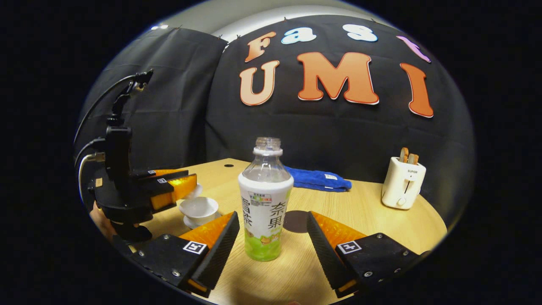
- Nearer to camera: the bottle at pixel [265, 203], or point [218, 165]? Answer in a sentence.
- Between the bottle at pixel [265, 203] and point [218, 165], the one closer to the camera is the bottle at pixel [265, 203].
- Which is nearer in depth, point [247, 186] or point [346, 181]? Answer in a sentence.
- Point [247, 186] and point [346, 181] differ in depth, and the closer of them is point [247, 186].
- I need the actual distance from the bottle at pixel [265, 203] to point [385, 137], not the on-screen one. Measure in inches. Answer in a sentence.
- The vector from the bottle at pixel [265, 203] to point [385, 137] has a length of 19.3 inches.
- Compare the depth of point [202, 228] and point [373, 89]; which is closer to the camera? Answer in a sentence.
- In the depth comparison of point [202, 228] and point [373, 89], the closer one is point [202, 228].
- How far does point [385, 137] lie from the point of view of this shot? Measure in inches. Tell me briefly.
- The depth at point [385, 137] is 14.2 inches.
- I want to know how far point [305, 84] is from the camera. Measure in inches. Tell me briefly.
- The camera sees point [305, 84] at a depth of 19.1 inches.
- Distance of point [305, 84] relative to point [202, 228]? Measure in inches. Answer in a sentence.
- The segment joining point [202, 228] and point [305, 84] has a length of 23.8 inches.
